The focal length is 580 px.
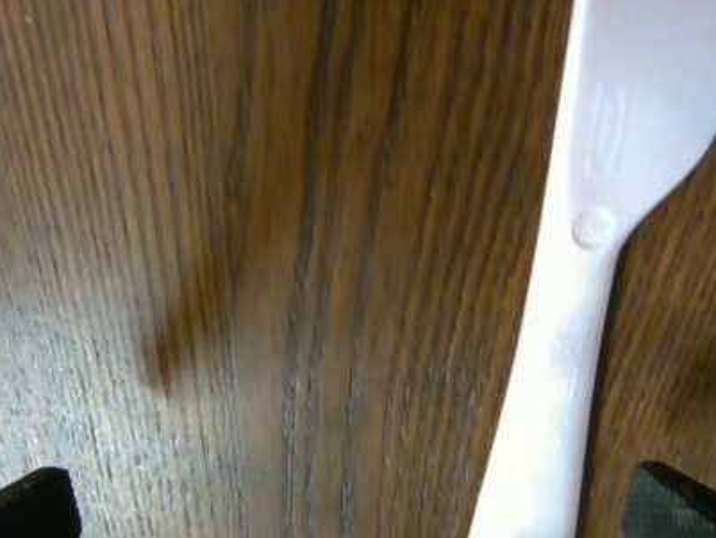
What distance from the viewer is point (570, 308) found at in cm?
9.4

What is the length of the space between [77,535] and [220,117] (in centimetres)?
7.3

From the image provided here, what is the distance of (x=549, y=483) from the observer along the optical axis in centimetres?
10.7

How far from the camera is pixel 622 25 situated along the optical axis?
77 millimetres

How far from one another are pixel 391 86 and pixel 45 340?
0.245 feet

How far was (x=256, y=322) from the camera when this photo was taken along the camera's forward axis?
9.9 cm

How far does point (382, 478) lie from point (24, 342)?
2.81 inches

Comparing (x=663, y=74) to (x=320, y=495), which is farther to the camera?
(x=320, y=495)

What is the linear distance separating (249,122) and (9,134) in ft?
0.121

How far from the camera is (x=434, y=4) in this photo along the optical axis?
78mm

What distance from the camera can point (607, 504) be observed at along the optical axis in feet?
0.368

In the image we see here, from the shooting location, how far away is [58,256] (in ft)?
0.314

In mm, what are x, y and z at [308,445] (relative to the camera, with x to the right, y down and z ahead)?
(-10, 34, 110)

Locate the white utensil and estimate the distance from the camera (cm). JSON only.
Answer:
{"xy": [588, 290], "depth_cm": 9.3}

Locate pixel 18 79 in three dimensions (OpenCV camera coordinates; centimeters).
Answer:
(-4.9, -2.7, 8.4)

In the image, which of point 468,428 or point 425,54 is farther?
point 468,428

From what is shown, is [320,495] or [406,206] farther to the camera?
[320,495]

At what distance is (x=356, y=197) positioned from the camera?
0.089 meters
